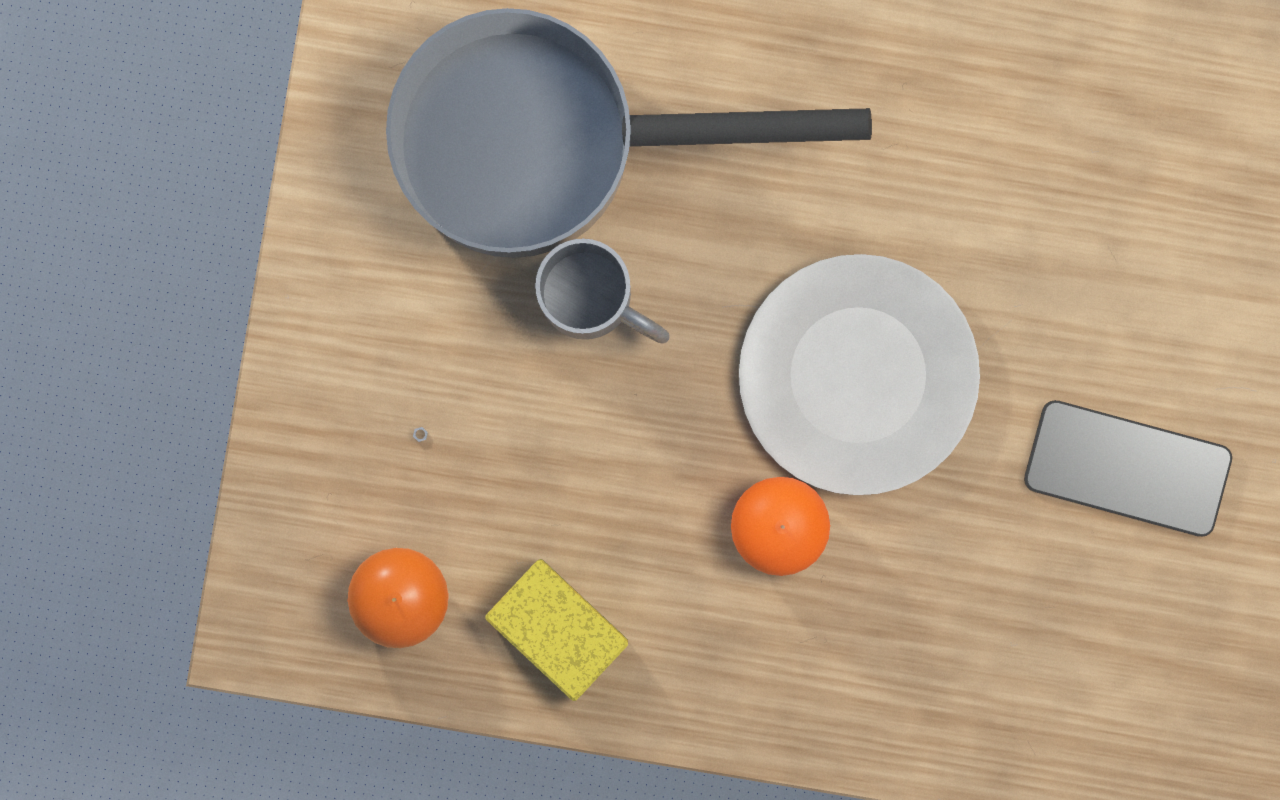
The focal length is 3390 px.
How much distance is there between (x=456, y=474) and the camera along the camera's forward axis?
2.444 m

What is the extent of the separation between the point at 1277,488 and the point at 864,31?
17.49 inches

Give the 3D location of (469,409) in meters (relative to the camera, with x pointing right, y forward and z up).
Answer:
(-0.123, 2.445, -0.007)

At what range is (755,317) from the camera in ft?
7.973

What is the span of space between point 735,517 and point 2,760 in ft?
4.000

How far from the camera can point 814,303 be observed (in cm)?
243.7

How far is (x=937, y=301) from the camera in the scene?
2.432m

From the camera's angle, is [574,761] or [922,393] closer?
[922,393]

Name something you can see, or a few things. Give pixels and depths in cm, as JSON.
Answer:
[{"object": "phone", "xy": [1128, 468], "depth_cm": 243.5}, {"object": "mug", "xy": [589, 292], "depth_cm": 244.3}]

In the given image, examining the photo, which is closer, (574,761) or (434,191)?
(434,191)

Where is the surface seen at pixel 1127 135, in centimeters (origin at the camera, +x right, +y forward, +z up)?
(35.2, 244.9, 19.1)

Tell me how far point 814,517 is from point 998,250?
9.54 inches

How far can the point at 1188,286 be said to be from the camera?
8.027ft

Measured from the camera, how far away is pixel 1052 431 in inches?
95.90

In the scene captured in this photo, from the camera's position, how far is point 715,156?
8.035 feet

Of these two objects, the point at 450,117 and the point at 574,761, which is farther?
the point at 574,761

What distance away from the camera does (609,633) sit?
2402mm

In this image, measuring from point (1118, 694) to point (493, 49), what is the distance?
0.647 m
